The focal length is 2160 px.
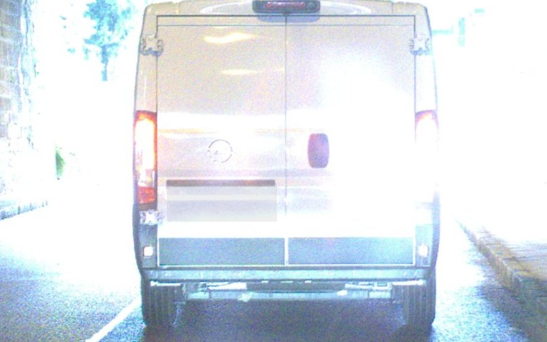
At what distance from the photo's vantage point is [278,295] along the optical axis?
46.2ft

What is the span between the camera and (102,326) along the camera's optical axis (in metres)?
14.0

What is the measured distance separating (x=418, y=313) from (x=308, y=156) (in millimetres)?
1305

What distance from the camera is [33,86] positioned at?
34.1m

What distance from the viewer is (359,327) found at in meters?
14.4

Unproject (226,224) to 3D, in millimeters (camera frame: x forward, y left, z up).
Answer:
(13672, 294, -337)

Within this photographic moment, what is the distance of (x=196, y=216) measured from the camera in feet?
44.8

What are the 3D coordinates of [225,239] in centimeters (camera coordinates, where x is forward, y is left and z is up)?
(1367, 31, -43)

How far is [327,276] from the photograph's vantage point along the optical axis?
13.7m

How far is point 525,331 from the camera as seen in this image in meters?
14.1

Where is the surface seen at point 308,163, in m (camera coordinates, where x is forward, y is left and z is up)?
(13.63, -0.22, 0.05)

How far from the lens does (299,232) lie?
13.6m

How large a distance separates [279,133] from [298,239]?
0.68 metres

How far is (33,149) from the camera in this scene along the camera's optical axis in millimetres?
33909
